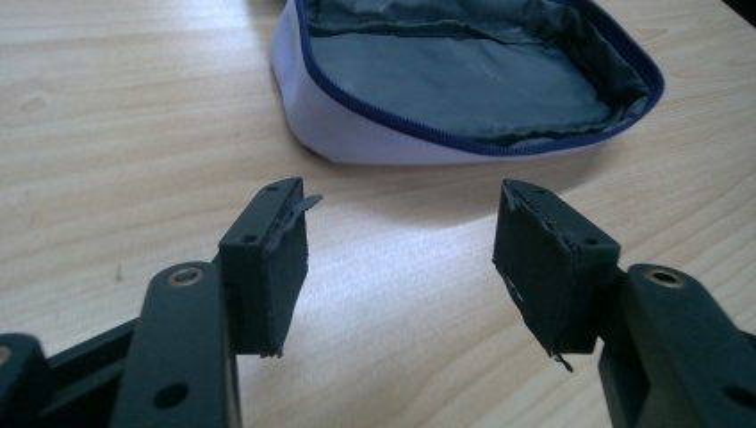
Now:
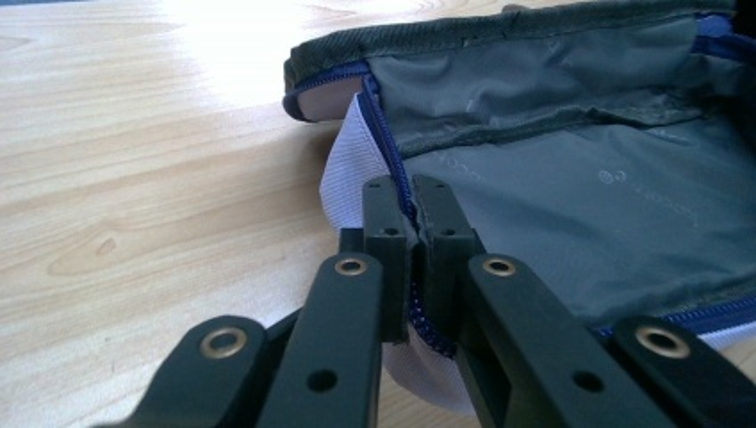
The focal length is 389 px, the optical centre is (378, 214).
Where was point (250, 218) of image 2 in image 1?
[203, 94]
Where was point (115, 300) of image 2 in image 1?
[40, 156]
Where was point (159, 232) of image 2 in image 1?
[98, 97]
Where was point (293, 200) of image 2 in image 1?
[251, 82]
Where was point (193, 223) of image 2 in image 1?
[138, 93]
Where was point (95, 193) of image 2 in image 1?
[23, 51]
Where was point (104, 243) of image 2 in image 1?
[31, 100]
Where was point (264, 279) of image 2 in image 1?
[214, 152]
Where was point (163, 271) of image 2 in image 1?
[99, 134]
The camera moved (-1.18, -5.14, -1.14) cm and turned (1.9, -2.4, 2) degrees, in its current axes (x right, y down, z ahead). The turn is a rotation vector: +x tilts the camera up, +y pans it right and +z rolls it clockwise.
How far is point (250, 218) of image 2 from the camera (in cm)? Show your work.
Same point in image 1: (203, 94)
Lens distortion: small
With the camera's turn undone = (203, 94) rotated by (-1.9, 2.4, -2) degrees = (220, 116)
Shift in y = 116 - 218 = -102 px
Pixels from centre = 116 - 214 = -98 px
Depth = (focal length * move down - pixels from centre * move ahead) / shift = (389 * (-5.14) - (-98) * (-1.14)) / (-102) = (-1999.46 - 111.72) / (-102) = -2111.18 / (-102) = 20.7 cm
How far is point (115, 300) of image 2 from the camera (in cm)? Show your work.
Same point in image 1: (40, 156)
Lens distortion: small
With the camera's turn undone = (40, 156) rotated by (-1.9, 2.4, -2) degrees = (67, 182)
Shift in y = 182 - 300 = -118 px
Pixels from centre = 182 - 214 = -32 px
Depth = (focal length * move down - pixels from centre * move ahead) / shift = (389 * (-5.14) - (-32) * (-1.14)) / (-118) = (-1999.46 - 36.48) / (-118) = -2035.94 / (-118) = 17.3 cm
